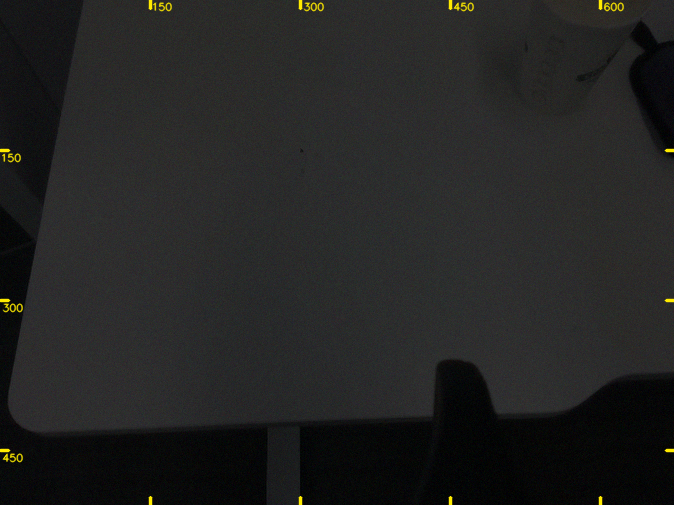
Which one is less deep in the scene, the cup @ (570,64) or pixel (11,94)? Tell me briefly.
Should be the cup @ (570,64).

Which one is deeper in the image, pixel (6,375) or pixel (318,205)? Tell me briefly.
Farther: pixel (6,375)

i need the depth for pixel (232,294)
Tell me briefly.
I'd estimate 51.6 cm.

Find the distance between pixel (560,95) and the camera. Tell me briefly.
Roughly 54.5 cm from the viewpoint.

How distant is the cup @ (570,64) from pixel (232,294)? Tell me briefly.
Somewhere around 31.9 cm.

